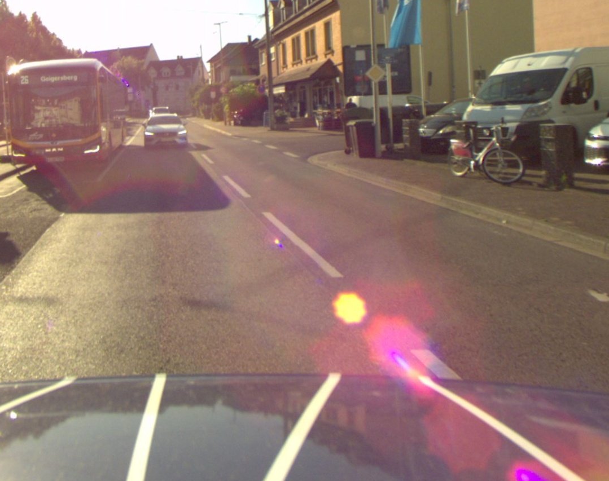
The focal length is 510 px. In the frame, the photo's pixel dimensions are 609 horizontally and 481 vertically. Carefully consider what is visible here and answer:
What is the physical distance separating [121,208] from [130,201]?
63cm

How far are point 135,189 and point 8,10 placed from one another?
51284 mm

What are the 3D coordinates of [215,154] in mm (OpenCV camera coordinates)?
(-3213, -2974, 18303)

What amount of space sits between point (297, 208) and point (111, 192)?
165 inches

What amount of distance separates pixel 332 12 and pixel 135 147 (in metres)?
15.0

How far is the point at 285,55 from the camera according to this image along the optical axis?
134 ft

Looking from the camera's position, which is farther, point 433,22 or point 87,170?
point 433,22

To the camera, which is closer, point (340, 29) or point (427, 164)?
point (427, 164)

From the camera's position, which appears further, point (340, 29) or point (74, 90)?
point (340, 29)

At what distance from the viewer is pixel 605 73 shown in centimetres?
1255

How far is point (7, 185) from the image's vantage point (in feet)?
37.5

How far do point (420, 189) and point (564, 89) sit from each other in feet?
13.2

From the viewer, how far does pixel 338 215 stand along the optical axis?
8.58 metres

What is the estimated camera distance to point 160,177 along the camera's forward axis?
1250 cm

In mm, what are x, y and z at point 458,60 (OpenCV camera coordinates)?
(8343, -10220, 31009)

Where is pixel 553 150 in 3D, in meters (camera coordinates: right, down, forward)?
(3.79, -1.55, 9.51)

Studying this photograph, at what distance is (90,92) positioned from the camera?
41.5 feet

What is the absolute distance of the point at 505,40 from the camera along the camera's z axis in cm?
3155

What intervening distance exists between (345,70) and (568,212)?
22.4 m

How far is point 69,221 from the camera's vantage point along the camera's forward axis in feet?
25.1

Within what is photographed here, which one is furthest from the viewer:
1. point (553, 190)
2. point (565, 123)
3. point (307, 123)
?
point (307, 123)

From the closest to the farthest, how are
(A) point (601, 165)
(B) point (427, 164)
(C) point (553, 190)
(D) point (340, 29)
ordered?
(C) point (553, 190) < (A) point (601, 165) < (B) point (427, 164) < (D) point (340, 29)

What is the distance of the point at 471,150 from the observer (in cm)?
1090
